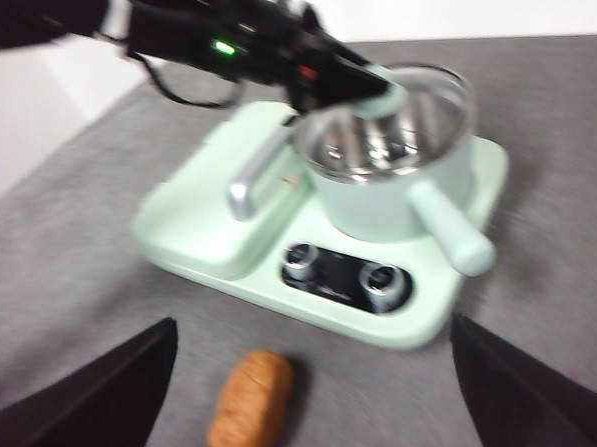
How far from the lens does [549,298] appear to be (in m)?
0.395

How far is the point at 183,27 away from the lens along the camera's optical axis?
0.316 metres

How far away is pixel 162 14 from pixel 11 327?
0.484 meters

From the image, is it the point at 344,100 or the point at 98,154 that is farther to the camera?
the point at 98,154

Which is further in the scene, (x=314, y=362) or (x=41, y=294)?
(x=41, y=294)

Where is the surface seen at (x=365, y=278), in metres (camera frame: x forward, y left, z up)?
(0.384, -0.057, -0.047)

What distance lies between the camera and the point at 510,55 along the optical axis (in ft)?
2.169

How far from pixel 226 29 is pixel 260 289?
232 millimetres

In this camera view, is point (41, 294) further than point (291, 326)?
Yes

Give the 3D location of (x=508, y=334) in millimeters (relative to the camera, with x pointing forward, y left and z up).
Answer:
(385, -181, -96)

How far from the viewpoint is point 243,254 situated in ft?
1.453

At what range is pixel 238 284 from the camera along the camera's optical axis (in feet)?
1.475

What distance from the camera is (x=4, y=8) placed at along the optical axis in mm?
287

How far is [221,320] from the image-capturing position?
1.623 ft

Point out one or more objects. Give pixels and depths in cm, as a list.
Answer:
- potato (252,405): 36.5 cm
- steamer (386,198): 37.8 cm

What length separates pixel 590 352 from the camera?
35.4 cm

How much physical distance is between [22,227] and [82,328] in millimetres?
301

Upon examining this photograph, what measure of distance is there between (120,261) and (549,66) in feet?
2.112
